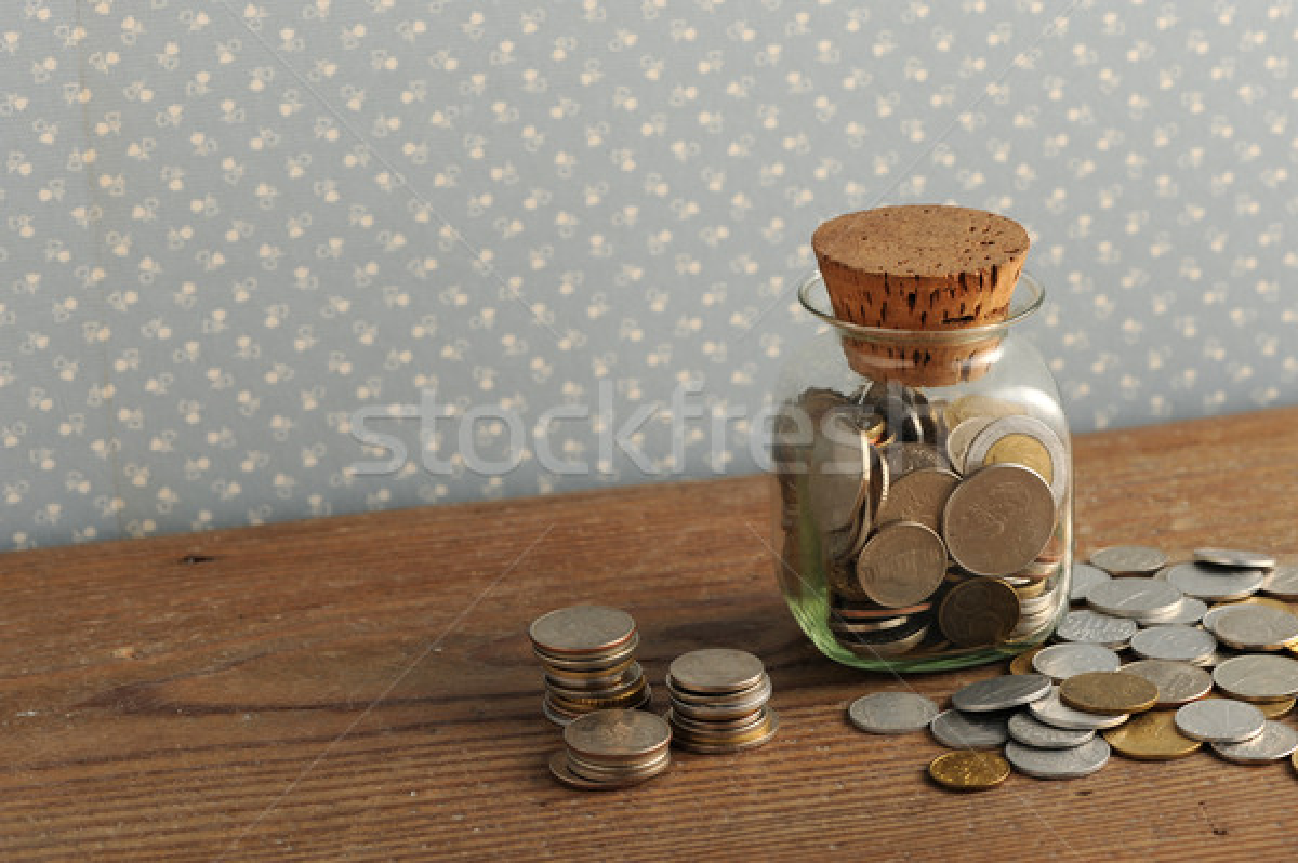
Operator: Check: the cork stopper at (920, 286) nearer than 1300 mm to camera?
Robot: Yes
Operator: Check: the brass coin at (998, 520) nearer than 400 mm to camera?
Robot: No
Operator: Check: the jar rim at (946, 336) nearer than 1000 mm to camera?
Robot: Yes
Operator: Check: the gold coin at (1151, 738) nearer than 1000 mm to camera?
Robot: Yes
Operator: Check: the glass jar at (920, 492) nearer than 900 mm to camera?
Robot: Yes
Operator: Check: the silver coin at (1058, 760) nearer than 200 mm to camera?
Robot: No
